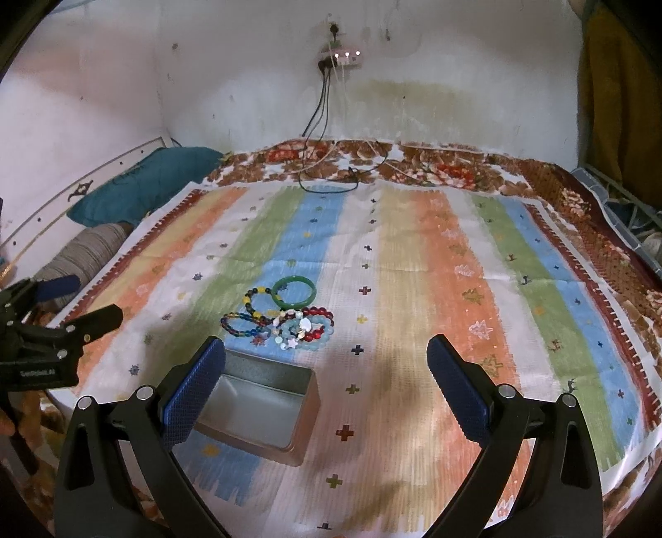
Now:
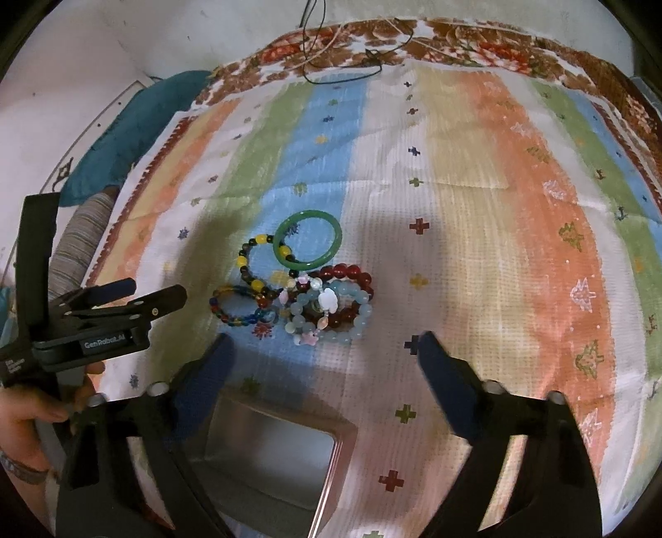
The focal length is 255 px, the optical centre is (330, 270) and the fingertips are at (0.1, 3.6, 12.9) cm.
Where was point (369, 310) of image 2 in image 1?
[331, 331]
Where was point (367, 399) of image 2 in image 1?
[327, 381]
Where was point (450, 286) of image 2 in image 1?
[381, 322]
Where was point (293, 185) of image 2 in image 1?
[287, 260]
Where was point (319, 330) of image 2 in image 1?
[298, 339]
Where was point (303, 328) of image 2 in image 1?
[288, 338]
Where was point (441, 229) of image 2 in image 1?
[378, 293]
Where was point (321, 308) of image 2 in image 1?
[300, 328]
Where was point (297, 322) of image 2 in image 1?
[284, 334]
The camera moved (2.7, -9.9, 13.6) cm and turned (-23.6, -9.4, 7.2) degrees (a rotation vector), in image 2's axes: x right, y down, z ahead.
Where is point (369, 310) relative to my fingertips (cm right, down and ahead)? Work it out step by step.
Match in image 1: (331, 331)
Lens distortion: small
With the camera's turn undone = (331, 331) rotated by (23.6, 9.4, -7.2) degrees = (374, 221)
Shift in y = 221 − 310 = -89 px
Pixels from centre = 221 − 270 = -49 px
Depth = (focal length × move down − pixels from centre × move ahead) ÷ shift = (255 × (-9.9) − (-49) × 13.6) ÷ (-89) = (-2524.5 − (-666.4)) ÷ (-89) = -1858.1 ÷ (-89) = 20.9 cm
Right of the camera = (x − centre x) × depth ÷ focal length = (369 − 330) × 20.9 ÷ 255 = 3.2 cm
Down from the camera = (y − centre y) × depth ÷ focal length = (310 − 270) × 20.9 ÷ 255 = 3.3 cm
Offset = (right, down, depth) − fingertips = (3.2, 3.3, 20.9) − (0.1, 3.6, 12.9) = (3.1, -0.3, 8.0) cm
Between the fingers? no
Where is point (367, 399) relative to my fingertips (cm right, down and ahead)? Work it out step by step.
Match in image 1: (327, 381)
Lens distortion: significant, but it mostly cancels in the depth
With the camera's turn undone = (327, 381) rotated by (23.6, 9.4, -7.2) degrees = (375, 267)
Shift in y = 267 − 399 = -132 px
Pixels from centre = 267 − 270 = -3 px
Depth = (focal length × move down − pixels from centre × move ahead) ÷ shift = (255 × (-9.9) − (-3) × 13.6) ÷ (-132) = (-2524.5 − (-40.8)) ÷ (-132) = -2483.7 ÷ (-132) = 18.8 cm
Right of the camera ≈ 3.0 cm
Down from the camera ≈ 10.5 cm
Offset = (right, down, depth) − fingertips = (3.0, 10.5, 18.8) − (0.1, 3.6, 12.9) = (2.9, 6.9, 5.9) cm
Between the fingers? no
